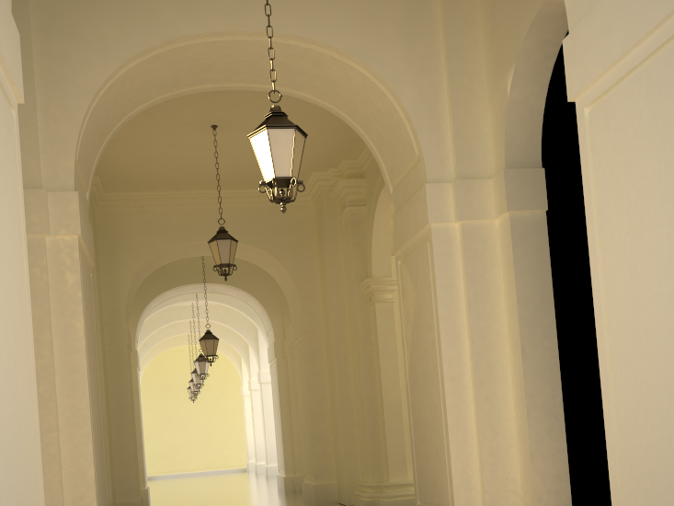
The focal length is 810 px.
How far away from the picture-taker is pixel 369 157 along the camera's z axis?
1550 centimetres

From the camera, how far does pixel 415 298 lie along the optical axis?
30.5 ft

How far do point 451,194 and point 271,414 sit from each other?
22131 millimetres

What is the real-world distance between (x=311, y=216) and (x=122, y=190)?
3.88 m

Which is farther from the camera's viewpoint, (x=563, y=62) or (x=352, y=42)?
(x=352, y=42)

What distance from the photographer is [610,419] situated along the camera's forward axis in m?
5.24

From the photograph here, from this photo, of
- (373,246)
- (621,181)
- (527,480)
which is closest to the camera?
(621,181)

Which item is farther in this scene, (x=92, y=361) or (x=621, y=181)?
(x=92, y=361)

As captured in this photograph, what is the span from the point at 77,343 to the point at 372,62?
4.23m

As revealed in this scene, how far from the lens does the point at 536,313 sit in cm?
832

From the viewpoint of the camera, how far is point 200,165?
1544 cm

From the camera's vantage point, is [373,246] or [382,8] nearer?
[382,8]

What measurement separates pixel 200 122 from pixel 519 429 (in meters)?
7.73

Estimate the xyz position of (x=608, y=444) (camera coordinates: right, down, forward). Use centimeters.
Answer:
(180, 126, 525)

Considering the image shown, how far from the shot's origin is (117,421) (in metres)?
15.7

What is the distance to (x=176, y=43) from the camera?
8812mm

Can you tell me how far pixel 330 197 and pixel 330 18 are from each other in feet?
25.0

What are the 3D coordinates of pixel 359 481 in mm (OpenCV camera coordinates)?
(456, 4389, 15160)

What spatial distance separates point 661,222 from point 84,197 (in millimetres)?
6242

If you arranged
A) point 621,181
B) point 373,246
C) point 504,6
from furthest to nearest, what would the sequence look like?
point 373,246
point 504,6
point 621,181

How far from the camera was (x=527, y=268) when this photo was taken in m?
8.41

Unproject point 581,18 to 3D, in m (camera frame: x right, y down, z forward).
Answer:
(1.60, -1.50, 5.73)

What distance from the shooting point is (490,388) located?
27.4 feet
